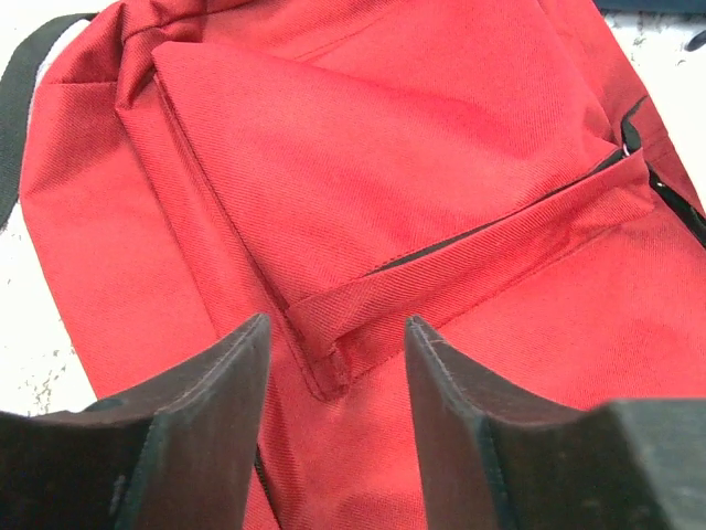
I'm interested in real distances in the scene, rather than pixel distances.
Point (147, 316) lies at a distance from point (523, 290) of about 7.9in.
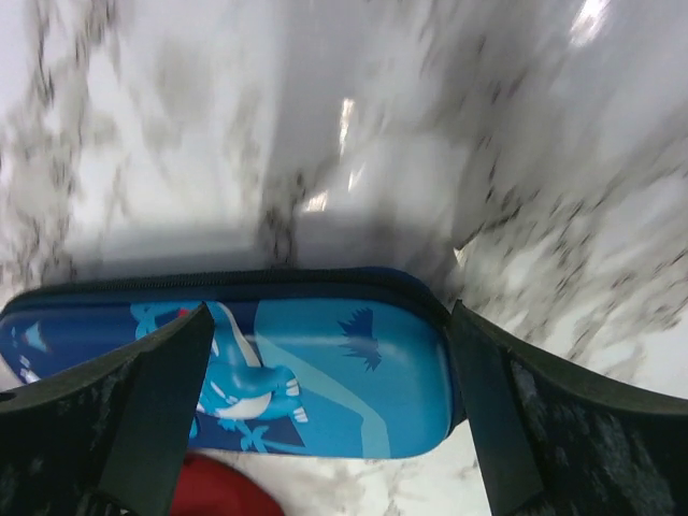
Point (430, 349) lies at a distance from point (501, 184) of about 2.4in.
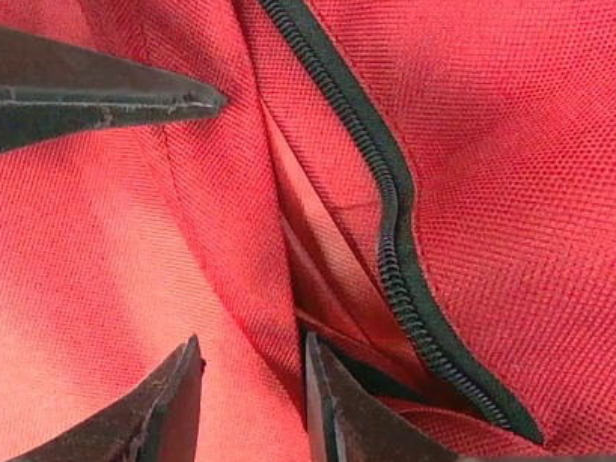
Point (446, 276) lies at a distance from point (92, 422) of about 3.2in.
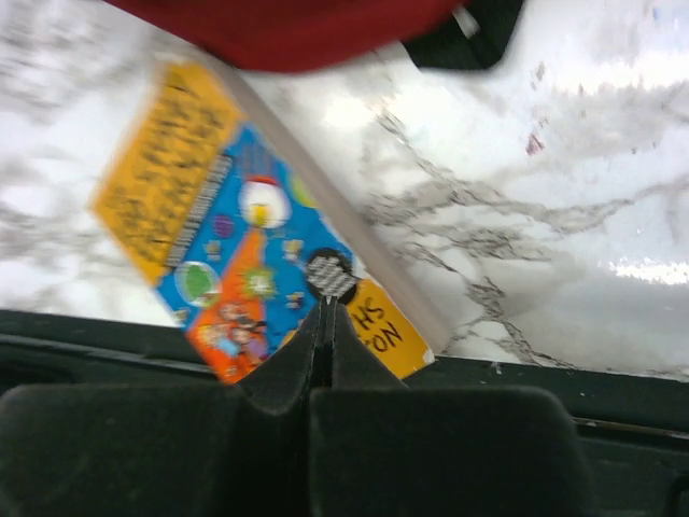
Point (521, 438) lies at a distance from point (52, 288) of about 15.3in.
